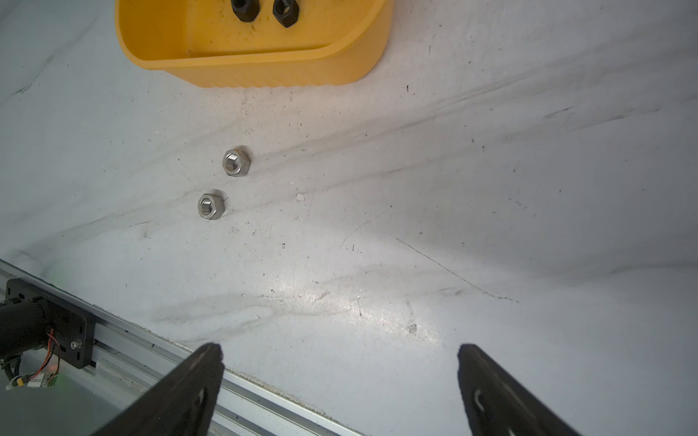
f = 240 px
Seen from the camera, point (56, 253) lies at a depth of 13.9 in.
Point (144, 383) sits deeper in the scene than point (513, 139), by 4.8 in.
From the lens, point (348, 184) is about 8.6 in away.
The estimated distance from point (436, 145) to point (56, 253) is 20.6 in.
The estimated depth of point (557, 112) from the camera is 6.8 in.
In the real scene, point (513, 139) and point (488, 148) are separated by 0.7 in, point to point.
